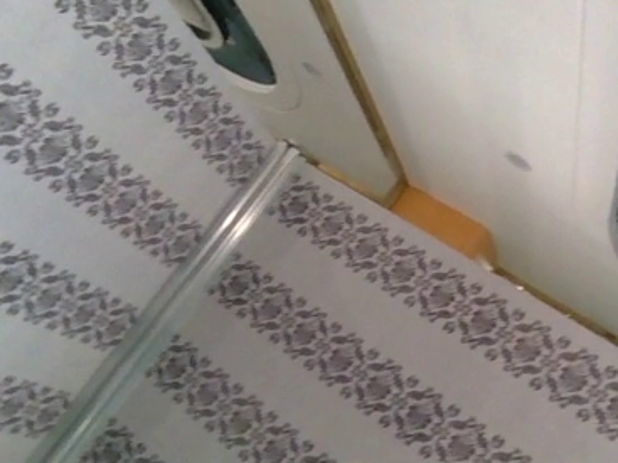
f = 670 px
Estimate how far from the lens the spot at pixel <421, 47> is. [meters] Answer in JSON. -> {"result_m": 2.77}
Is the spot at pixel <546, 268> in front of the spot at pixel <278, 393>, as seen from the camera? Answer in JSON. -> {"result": false}
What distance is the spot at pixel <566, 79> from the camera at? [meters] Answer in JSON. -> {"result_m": 2.29}
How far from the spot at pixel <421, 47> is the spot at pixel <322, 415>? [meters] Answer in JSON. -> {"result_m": 2.26}
